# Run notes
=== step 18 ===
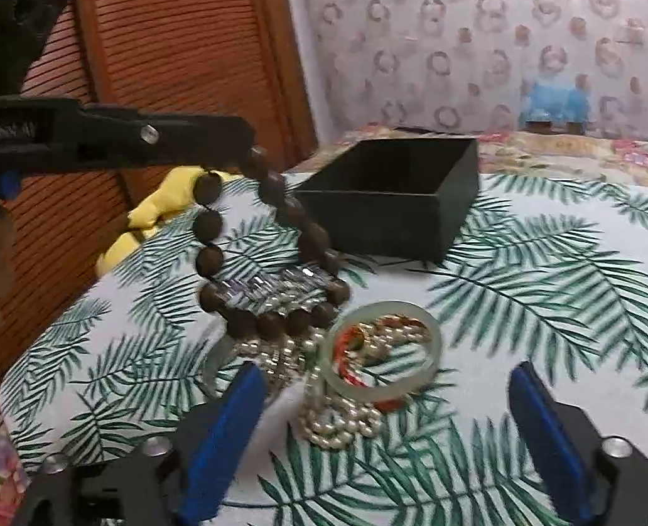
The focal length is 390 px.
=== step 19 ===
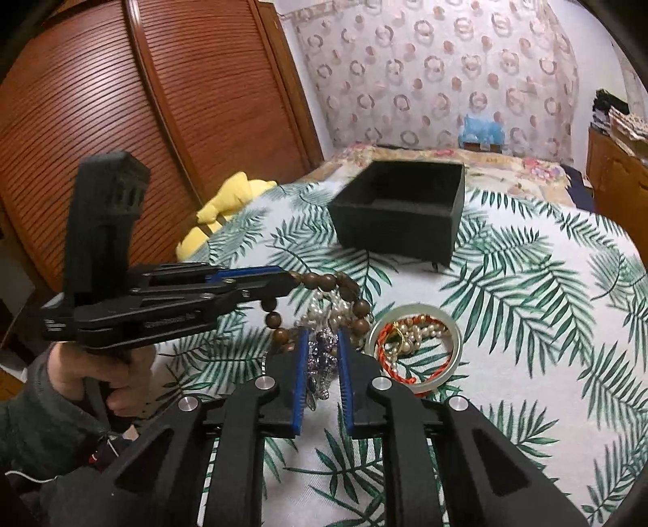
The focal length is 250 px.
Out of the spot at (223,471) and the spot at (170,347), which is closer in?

The nearer one is the spot at (223,471).

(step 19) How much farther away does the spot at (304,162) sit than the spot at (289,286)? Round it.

Approximately 120 cm.

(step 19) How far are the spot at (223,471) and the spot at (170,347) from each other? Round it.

About 26 cm, straight-line.

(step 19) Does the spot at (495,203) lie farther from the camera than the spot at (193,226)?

no

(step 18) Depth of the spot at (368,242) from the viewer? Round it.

Close to 31 cm.

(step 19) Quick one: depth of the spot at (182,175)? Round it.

Maybe 84 cm.

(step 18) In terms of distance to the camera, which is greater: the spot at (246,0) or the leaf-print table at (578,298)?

Farther: the spot at (246,0)

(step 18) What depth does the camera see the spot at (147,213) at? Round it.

It's 76 cm away.

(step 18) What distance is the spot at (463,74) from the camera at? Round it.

The depth is 186 cm.

